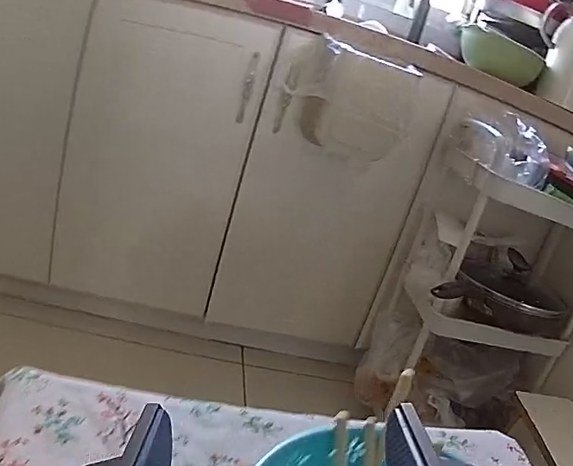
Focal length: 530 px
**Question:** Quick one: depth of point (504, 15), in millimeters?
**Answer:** 1252 mm

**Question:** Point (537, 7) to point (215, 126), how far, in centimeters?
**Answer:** 86.5 cm

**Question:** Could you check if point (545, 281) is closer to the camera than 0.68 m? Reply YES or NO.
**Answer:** NO

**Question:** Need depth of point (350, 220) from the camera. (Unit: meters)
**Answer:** 1.133 m

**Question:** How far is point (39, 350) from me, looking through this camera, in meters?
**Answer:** 1.029 m

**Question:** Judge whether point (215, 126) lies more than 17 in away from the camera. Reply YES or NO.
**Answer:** YES

